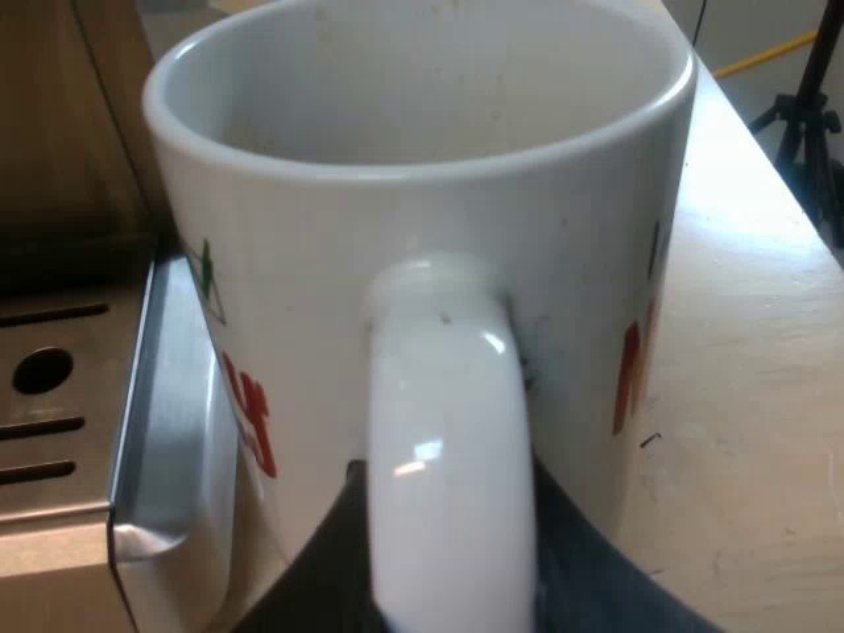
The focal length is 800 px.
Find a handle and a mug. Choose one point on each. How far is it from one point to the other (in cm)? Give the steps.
Handle: at (449, 435), depth: about 8.6 cm
Mug: at (422, 172), depth: about 10.1 cm
Gap in the image plane: about 3.1 cm
Depth gap = 10.1 - 8.6 = 1.5 cm
Total distance = sqrt(gap in the image plane^2 + depth gap^2) = sqrt(3.1^2 + 1.5^2) = 3.4 cm
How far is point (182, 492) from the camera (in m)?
0.24
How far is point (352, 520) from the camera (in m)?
0.09
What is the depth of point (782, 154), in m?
1.09
